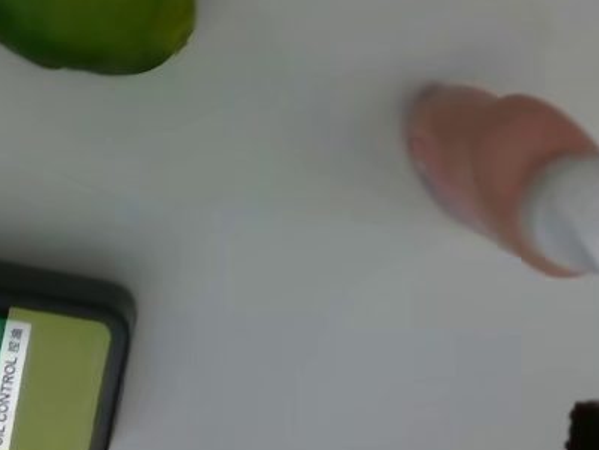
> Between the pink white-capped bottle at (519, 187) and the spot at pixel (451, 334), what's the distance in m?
around 0.125 m
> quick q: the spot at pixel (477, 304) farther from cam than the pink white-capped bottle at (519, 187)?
yes
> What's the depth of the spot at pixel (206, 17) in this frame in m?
around 0.315 m
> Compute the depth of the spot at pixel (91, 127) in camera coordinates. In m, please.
around 0.319 m
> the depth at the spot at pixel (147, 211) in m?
around 0.327 m
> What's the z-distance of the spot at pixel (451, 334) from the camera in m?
around 0.347 m
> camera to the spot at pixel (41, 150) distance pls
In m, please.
around 0.319 m
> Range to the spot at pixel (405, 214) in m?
around 0.336 m
